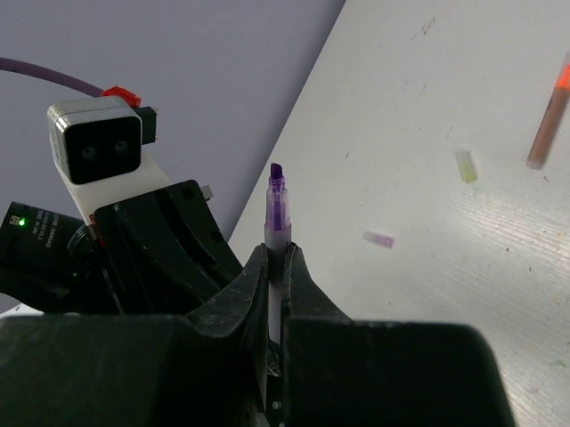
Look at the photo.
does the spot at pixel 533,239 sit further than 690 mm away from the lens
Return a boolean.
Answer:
False
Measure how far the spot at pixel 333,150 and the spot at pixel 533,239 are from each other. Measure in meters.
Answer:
Approximately 0.329 m.
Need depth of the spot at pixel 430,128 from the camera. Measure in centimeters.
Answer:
About 44.7 cm.
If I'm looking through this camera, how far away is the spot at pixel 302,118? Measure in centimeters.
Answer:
It's about 68.4 cm away.
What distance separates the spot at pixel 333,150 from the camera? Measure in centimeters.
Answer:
Somewhere near 58.2 cm.
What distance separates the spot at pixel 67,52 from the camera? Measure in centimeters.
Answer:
Close to 53.4 cm.
